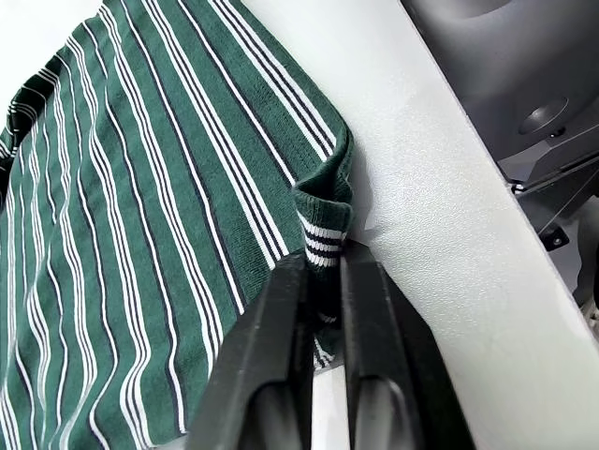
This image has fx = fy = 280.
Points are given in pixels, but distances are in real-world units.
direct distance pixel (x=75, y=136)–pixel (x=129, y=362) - 8.1 inches.
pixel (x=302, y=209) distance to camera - 3.1 inches.
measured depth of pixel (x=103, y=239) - 6.7 inches.
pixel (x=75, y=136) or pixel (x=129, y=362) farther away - Pixel (x=75, y=136).
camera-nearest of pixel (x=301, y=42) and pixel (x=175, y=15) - Pixel (x=301, y=42).
